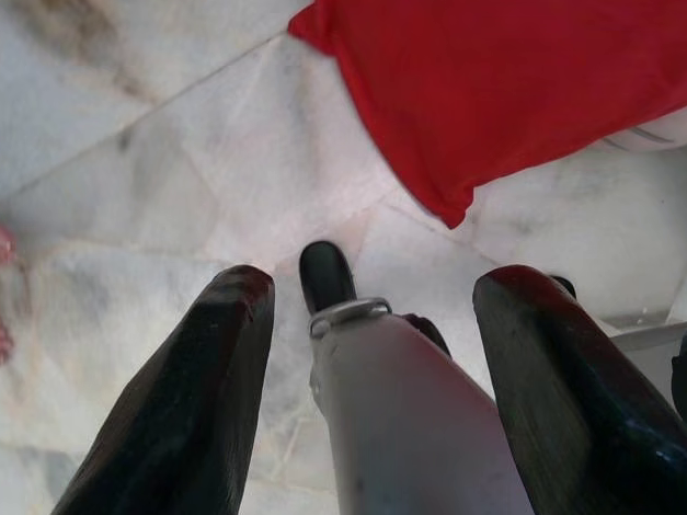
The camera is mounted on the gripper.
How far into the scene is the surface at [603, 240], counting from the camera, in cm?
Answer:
63.0 cm
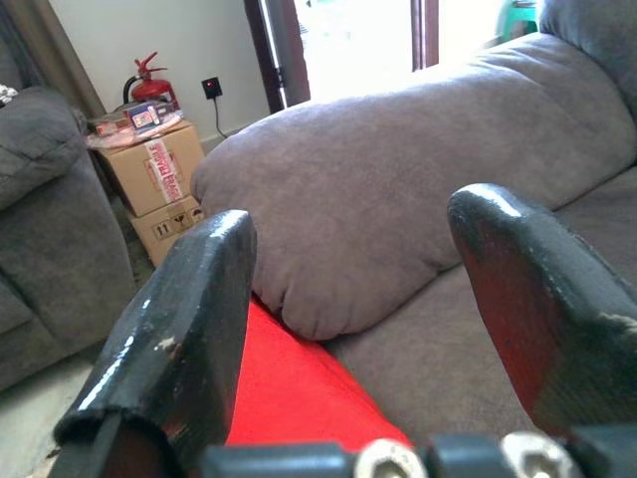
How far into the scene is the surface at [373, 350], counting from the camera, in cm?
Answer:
34.8 cm
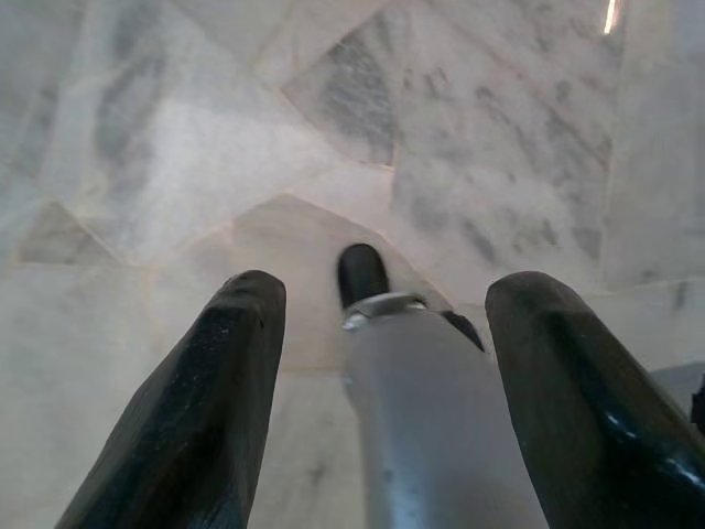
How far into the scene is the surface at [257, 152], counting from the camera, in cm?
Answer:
62.2 cm
